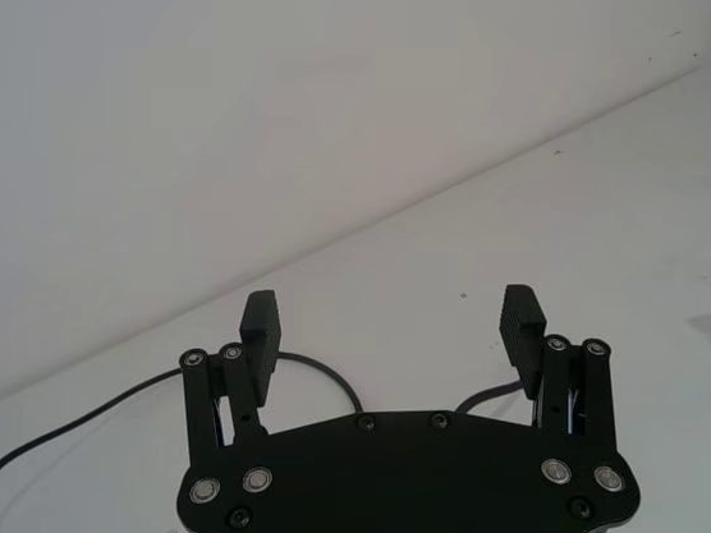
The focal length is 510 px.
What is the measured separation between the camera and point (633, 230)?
0.384m

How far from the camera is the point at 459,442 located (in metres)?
0.103

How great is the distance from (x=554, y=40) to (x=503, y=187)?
0.587 feet

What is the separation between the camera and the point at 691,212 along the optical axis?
379 millimetres

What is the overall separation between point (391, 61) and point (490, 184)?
0.160 meters

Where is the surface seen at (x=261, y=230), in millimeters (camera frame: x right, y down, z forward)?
(-81, -31, 441)

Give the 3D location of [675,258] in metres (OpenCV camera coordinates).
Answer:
(0.225, -0.005, 0.341)

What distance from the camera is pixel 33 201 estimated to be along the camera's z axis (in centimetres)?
34.3

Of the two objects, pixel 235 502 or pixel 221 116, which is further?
pixel 221 116

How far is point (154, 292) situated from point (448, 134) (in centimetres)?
32.3

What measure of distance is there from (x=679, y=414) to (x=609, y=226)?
0.621ft

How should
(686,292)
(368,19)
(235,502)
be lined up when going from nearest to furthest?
(235,502)
(686,292)
(368,19)

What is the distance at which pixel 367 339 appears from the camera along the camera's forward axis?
373mm

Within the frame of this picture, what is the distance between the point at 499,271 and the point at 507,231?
6.0 centimetres

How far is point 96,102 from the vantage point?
34.5 cm

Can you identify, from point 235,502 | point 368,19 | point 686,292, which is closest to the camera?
point 235,502

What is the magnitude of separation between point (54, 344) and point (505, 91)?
48.3 centimetres

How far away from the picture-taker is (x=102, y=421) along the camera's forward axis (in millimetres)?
352

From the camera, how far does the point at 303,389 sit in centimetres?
34.4

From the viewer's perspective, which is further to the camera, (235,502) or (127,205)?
(127,205)

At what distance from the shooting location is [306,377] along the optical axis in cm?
35.3

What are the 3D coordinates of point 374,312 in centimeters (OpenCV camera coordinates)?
(1.5, 3.6, 39.7)
